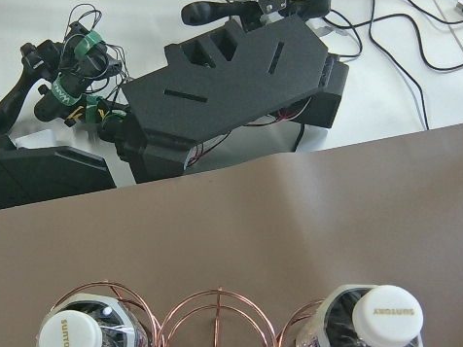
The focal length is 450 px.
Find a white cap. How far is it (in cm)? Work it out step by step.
Position in the image: (388, 319)
Edge pixels: (363, 339), (412, 296)
Apparent size = sqrt((412 - 363)^2 + (339 - 296)^2) = 65 px
Actual size: about 3.4 cm
Depth = focal length * actual size / apparent size = 450 * 3.4 / 65 = 23.5 cm
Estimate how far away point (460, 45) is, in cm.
69.6
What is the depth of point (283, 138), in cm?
64.6
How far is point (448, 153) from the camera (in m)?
0.502
